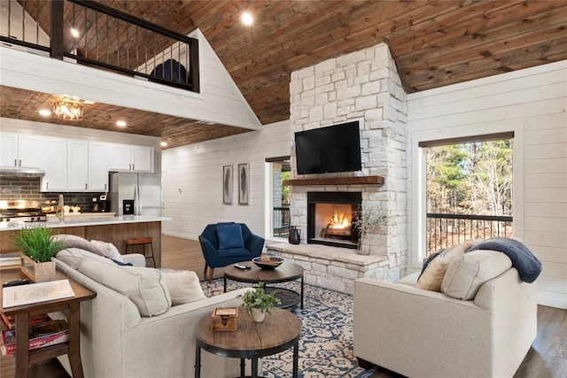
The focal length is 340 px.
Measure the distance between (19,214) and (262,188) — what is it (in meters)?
4.61

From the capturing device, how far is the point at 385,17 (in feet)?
13.8

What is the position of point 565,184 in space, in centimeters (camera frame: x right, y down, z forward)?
(313, -5, 373)

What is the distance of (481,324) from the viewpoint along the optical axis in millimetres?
1906

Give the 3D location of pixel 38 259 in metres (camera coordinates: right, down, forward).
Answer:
(-1.67, 0.48, 2.29)

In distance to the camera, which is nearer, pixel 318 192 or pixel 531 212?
pixel 531 212

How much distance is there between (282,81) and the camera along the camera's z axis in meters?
5.96

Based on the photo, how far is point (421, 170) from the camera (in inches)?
195

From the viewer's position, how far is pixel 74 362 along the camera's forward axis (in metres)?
2.01

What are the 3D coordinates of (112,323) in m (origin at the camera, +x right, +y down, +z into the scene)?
(-0.88, 0.69, 1.73)

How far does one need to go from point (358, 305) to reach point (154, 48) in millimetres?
6393

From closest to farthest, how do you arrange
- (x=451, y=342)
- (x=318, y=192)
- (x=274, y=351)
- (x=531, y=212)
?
(x=274, y=351), (x=451, y=342), (x=531, y=212), (x=318, y=192)

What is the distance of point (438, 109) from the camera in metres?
4.73

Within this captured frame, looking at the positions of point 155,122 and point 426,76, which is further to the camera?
point 155,122

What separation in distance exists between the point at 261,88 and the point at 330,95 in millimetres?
1528

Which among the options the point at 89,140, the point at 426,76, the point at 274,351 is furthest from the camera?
the point at 89,140

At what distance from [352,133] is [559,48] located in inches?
96.5

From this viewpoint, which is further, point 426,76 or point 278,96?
point 278,96

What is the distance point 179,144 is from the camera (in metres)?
9.37

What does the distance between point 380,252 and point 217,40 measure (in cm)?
445

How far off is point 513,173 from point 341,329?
9.42ft

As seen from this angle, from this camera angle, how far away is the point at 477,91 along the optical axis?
172 inches

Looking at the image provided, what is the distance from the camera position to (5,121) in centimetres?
588
